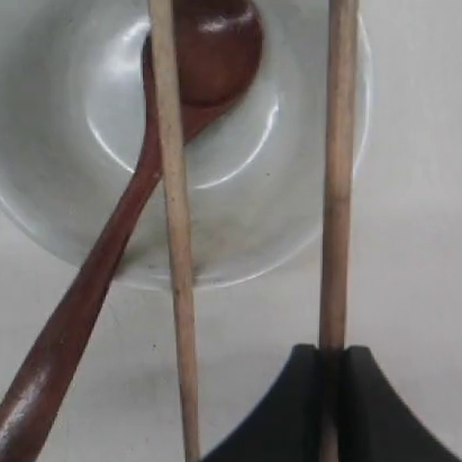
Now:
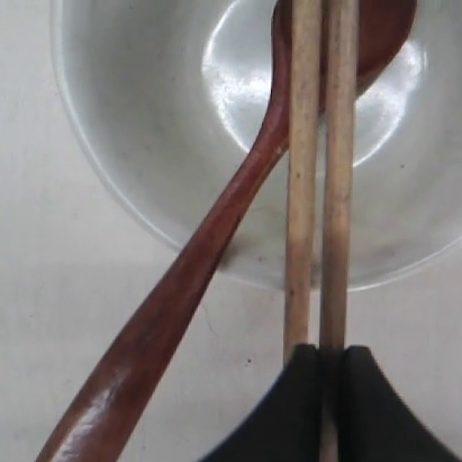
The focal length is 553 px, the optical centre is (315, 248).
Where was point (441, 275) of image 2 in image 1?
[309, 258]
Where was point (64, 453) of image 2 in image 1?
[3, 437]
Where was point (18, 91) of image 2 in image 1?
out of view
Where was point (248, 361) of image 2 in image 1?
[154, 346]
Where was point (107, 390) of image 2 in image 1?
[32, 385]
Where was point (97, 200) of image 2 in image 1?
out of view
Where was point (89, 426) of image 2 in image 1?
[21, 415]
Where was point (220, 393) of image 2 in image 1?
[130, 376]
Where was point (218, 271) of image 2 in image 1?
[114, 280]
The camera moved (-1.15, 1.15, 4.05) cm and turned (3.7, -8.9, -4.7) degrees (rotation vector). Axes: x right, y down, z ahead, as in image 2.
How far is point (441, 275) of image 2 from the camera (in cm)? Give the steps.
Match in image 1: (309, 258)
Lens distortion: small
Corrected for the turn = (309, 258) rotated by (-3.7, 8.9, 4.7) degrees = (393, 297)
Shift in x = 393 - 441 = -48 px
Pixels from centre = 393 - 315 = 78 px
Depth = (focal length * move right - pixels from centre * move ahead) / shift = (553 * (-1.15) - 78 * 4.05) / (-48) = (-635.95 - 315.9) / (-48) = -951.85 / (-48) = 19.8 cm
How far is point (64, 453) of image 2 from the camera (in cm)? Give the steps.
Match in image 1: (3, 437)
Lens distortion: small
Corrected for the turn = (3, 437) rotated by (-3.7, 8.9, 4.7) degrees = (88, 441)
Shift in x = 88 - 64 = 24 px
Pixels from centre = 88 - 315 = -227 px
Depth = (focal length * move right - pixels from centre * move ahead) / shift = (553 * (-1.15) - (-227) * 4.05) / 24 = (-635.95 - (-919.35)) / 24 = 283.4 / 24 = 11.8 cm
